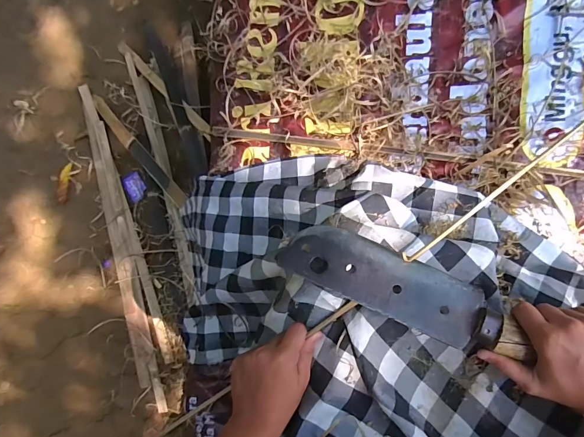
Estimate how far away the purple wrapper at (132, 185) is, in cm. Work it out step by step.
Endpoints: (128, 174), (141, 200)
True size ≈ 8.9 cm
Size in the image = sqrt((141 - 128)^2 + (200 - 174)^2) = 29 px
Focal length ≈ 350 px
Distance from the camera = focal length * true size / size in the image = 350 * 8.9 / 29 = 107.4 cm
